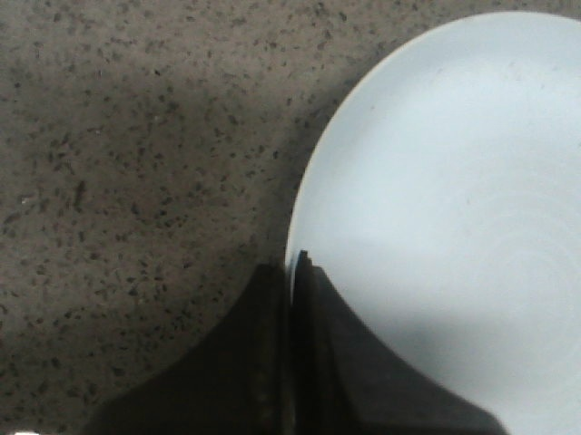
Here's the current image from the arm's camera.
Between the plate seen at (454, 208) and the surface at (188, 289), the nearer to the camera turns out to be the surface at (188, 289).
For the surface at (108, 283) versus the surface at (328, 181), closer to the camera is the surface at (108, 283).
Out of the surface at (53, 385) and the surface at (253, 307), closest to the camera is the surface at (253, 307).
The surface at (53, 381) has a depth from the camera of 12.0 cm.
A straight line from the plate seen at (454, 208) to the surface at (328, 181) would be 4.8 cm long.
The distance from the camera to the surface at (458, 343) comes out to 15.4 cm.
